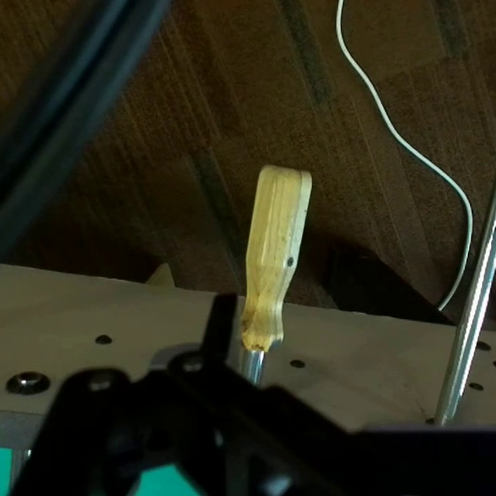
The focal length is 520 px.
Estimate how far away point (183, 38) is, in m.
1.105
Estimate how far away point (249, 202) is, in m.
1.200
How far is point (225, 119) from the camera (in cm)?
115.1
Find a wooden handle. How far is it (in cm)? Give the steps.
Position in the image: (283, 183)
Opposite edges: (257, 350), (287, 168)
Apparent span = √((287 − 257)² + (350 − 168)²) = 184 px
True span ≈ 12.4 cm
Depth = focal length × true span / apparent span = 520 × 12.4 / 184 = 35.0 cm
